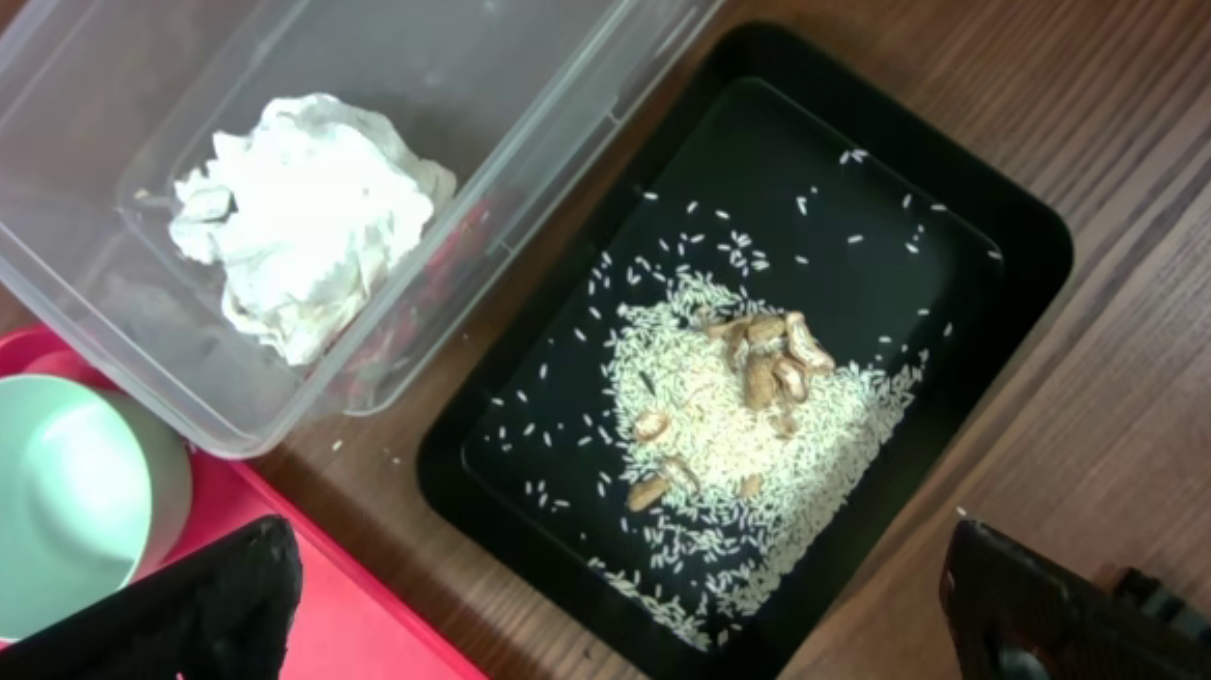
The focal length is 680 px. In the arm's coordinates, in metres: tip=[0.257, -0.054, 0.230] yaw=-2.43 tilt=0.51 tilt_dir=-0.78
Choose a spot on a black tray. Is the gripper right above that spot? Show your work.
Black tray: at (776, 110)
Where the gripper would land: (643, 415)
Gap right in the image ≈ 0.066 m
Gap up in the image ≈ 0.152 m
Image right, in the arm's axes = (cos(yaw), sin(yaw)) = (cos(-2.43), sin(-2.43)) = (-0.757, -0.653)
Image up, in the arm's axes = (-sin(yaw), cos(yaw)) = (0.653, -0.757)
Move = gap right · image right + gap up · image up = 0.066 · (-0.757, -0.653) + 0.152 · (0.653, -0.757) = (0.049, -0.158) m
New position = tip + move = (0.257, -0.054) + (0.049, -0.158) = (0.306, -0.212) m
Length of the move = √(0.049² + (-0.158)²) = 0.165 m
Lined up (within 0.02 m)? 0.165 ≥ 0.02, so no
